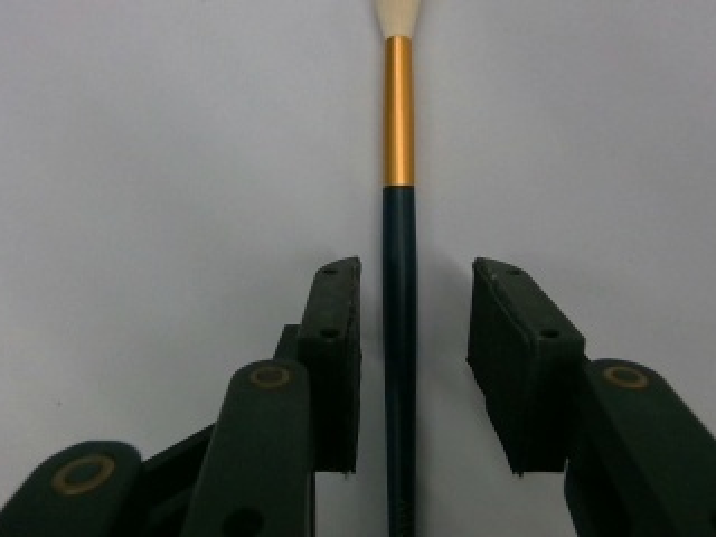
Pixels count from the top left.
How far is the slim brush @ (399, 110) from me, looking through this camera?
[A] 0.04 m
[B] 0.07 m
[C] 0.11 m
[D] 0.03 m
[C] 0.11 m

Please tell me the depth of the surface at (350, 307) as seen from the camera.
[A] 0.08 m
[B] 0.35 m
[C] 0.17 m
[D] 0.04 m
[A] 0.08 m

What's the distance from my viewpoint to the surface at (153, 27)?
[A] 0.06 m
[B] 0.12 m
[B] 0.12 m

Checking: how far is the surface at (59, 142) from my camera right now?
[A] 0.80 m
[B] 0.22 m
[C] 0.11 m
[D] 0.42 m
[C] 0.11 m

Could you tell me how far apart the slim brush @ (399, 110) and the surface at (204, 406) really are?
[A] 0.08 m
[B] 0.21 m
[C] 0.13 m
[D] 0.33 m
[A] 0.08 m

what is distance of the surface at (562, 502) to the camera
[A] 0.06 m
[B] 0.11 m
[B] 0.11 m

